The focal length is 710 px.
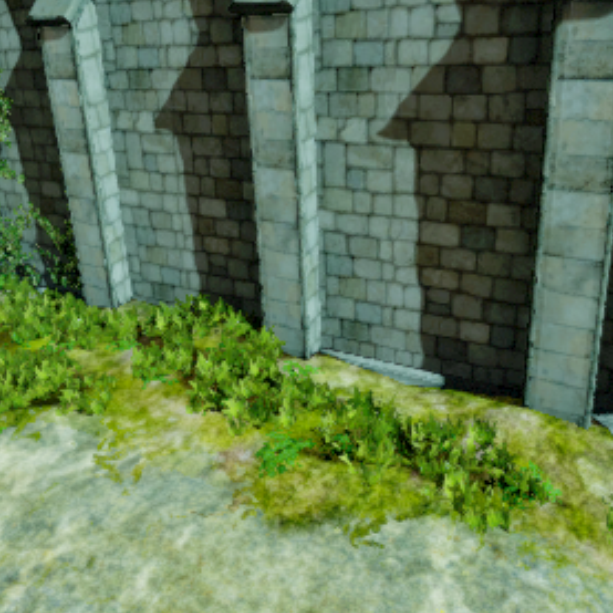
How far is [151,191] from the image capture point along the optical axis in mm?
11113

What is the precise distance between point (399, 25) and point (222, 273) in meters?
4.59

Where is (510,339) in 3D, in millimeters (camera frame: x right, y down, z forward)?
(2519, 389, 9187)

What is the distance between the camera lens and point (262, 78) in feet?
29.0

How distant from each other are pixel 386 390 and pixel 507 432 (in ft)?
5.59

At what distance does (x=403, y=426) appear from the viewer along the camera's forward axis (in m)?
8.21

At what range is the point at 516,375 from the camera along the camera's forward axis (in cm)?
934

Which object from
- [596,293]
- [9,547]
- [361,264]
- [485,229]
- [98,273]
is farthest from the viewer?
[98,273]

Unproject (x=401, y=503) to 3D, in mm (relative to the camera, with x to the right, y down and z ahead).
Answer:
(934, 1991, 7459)

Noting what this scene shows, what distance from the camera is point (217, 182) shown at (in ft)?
34.2

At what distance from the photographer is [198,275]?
1131 centimetres

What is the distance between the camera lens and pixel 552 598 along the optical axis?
6529 millimetres

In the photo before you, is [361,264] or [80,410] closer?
[80,410]

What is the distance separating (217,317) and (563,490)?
5.29m

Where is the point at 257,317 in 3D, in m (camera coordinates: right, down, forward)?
(-0.78, 0.14, 10.63)

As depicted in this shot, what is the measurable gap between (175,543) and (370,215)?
477 cm

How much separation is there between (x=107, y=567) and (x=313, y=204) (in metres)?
5.21

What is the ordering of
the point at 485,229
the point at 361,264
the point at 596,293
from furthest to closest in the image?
the point at 361,264 > the point at 485,229 > the point at 596,293

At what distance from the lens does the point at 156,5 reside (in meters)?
9.81

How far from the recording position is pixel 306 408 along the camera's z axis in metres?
8.84

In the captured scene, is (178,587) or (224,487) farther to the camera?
(224,487)

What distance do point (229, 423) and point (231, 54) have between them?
4.98 meters

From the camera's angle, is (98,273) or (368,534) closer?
(368,534)
